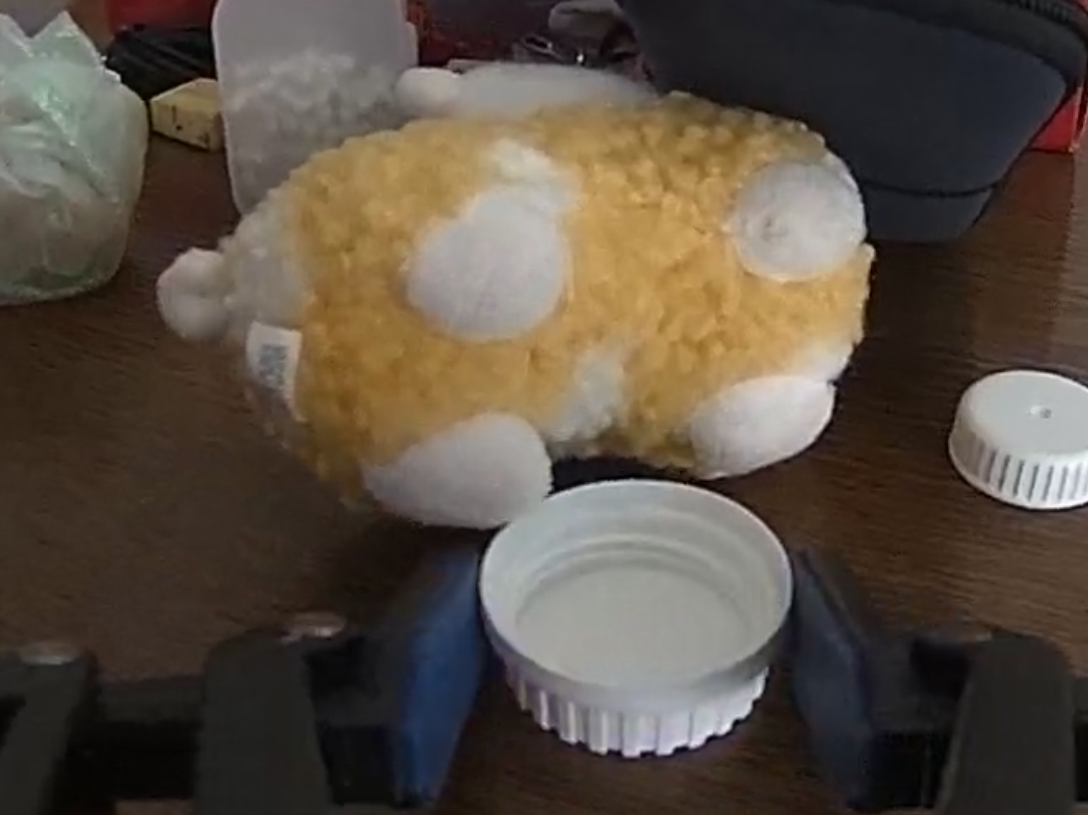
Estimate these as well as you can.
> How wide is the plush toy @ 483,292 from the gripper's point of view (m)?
0.092 meters
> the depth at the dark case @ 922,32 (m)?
0.161 meters
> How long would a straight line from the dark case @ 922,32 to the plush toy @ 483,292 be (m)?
0.069 meters
